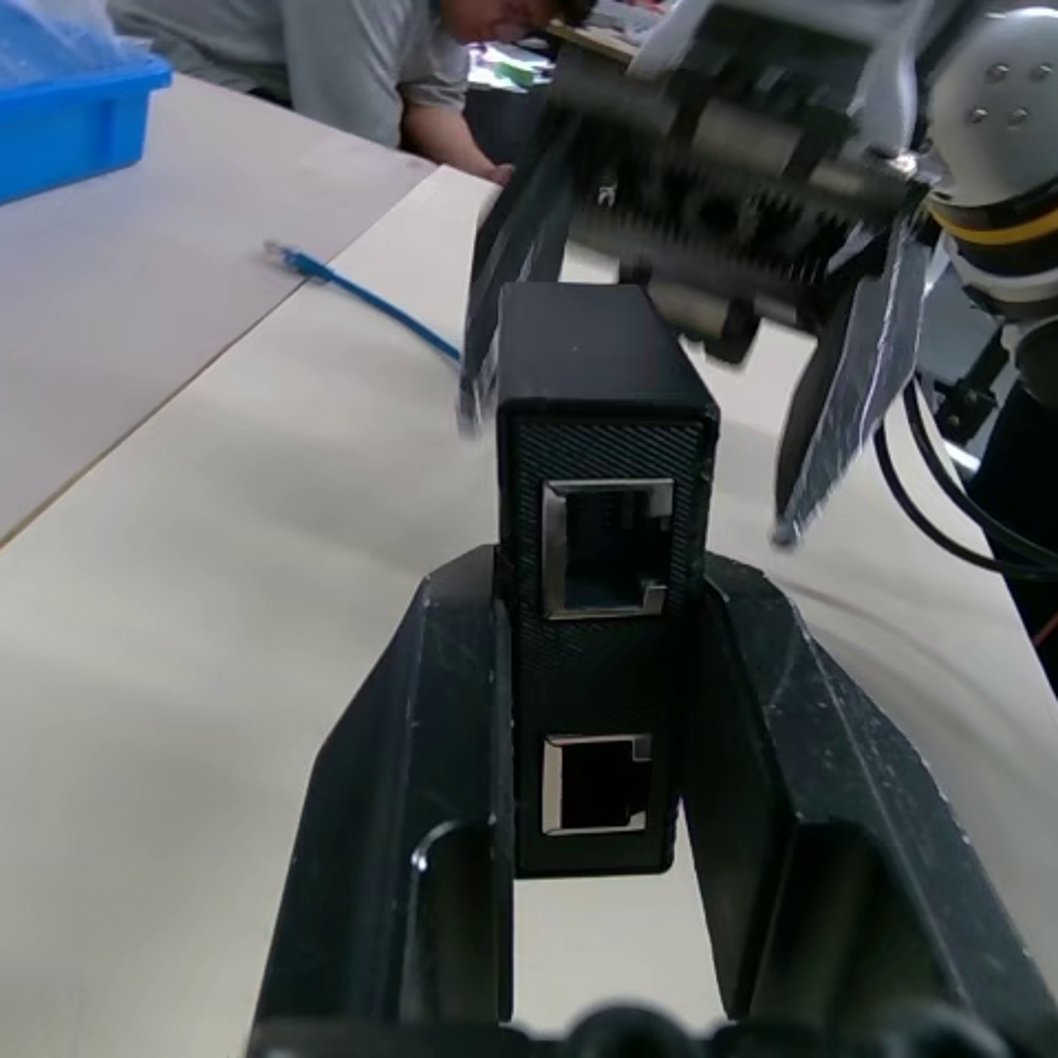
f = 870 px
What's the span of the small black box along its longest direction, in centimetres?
6.6
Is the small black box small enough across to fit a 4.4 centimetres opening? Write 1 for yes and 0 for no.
1
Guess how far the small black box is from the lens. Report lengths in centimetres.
7.6
